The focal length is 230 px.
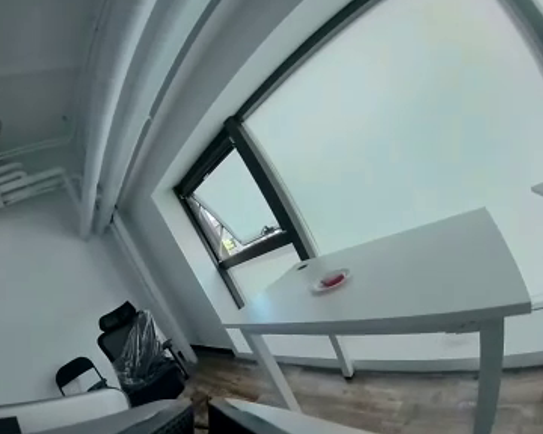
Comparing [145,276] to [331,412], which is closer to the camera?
[331,412]

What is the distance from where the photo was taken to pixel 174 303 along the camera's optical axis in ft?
7.52

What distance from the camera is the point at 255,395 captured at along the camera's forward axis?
1275 millimetres

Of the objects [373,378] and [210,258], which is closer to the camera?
[373,378]

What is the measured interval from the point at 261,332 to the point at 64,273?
245.0cm

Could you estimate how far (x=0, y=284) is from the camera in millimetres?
1216

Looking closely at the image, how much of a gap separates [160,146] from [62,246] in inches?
67.36

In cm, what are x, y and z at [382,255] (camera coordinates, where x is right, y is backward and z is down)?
(37.9, -78.2, 11.3)

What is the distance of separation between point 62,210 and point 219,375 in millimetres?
2620

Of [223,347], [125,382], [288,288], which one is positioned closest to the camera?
[288,288]

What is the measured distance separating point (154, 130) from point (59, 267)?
186.6 cm

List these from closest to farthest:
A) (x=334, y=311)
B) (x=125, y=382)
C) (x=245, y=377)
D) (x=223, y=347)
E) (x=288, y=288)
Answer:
(x=334, y=311) → (x=288, y=288) → (x=125, y=382) → (x=245, y=377) → (x=223, y=347)

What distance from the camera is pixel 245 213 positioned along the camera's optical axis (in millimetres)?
2048

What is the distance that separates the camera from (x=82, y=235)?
6.602 ft

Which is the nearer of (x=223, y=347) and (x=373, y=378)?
(x=373, y=378)

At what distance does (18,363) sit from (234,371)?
2285mm

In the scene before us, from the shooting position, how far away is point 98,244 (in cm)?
217.5

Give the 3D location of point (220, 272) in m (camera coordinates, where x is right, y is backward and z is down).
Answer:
(-0.461, -2.067, 0.508)

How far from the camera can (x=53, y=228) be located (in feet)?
6.12

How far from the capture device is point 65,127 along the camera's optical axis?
199.0 cm

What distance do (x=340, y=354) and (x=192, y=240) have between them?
151.0cm

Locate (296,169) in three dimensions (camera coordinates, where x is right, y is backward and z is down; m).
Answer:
(0.157, -1.504, -0.294)

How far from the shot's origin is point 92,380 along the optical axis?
1450mm
